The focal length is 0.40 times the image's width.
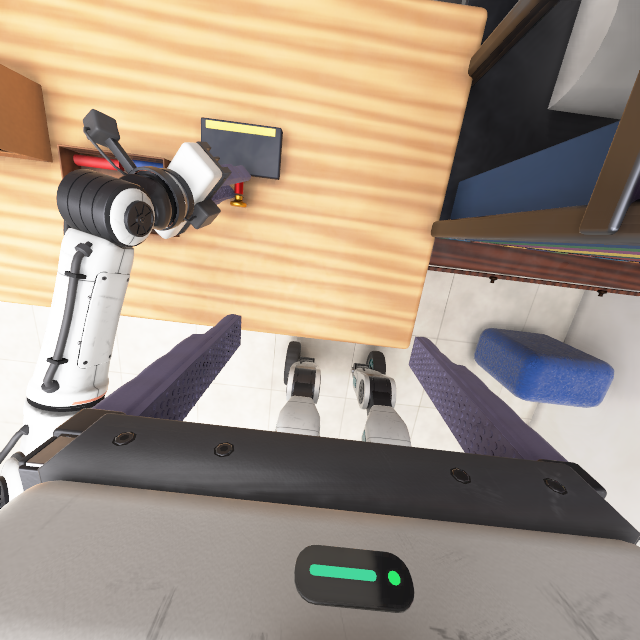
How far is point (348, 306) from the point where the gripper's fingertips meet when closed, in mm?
384

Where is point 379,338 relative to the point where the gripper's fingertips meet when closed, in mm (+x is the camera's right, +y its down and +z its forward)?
(126, 25, 398)

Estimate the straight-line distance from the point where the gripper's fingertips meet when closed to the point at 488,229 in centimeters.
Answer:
28.3

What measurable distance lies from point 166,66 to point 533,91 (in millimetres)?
669

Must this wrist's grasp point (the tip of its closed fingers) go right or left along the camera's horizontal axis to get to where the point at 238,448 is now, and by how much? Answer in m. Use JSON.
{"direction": "left", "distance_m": 0.025}

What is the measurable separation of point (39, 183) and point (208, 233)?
1.063ft

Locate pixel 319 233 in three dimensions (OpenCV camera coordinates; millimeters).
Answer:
(-1, -170, 542)

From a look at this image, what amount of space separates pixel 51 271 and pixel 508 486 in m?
0.800

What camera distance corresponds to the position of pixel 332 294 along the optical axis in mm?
578

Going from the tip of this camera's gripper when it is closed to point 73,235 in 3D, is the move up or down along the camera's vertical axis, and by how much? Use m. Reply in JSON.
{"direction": "up", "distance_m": 0.095}

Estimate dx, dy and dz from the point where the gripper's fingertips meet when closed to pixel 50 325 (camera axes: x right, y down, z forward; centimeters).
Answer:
(-26.4, -1.0, 5.7)

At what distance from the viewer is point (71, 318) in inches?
10.20

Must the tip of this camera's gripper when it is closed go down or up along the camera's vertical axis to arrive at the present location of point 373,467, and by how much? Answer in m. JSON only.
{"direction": "down", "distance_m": 0.021}

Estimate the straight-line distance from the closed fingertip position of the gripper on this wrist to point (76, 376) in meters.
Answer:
0.262

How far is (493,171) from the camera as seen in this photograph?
17.61 inches

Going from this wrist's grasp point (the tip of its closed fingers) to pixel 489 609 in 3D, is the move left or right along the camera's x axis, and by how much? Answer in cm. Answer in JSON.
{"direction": "right", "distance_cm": 2.1}

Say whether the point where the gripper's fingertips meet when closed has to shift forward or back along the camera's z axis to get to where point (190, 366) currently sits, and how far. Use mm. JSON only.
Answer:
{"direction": "back", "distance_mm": 82}

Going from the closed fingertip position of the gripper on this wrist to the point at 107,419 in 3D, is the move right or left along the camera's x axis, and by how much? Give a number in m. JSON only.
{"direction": "left", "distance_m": 0.061}

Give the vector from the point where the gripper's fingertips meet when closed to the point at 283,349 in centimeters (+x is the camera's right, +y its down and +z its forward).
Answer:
(-19.1, 13.4, 119.2)

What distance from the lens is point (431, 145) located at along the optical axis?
19.44 inches
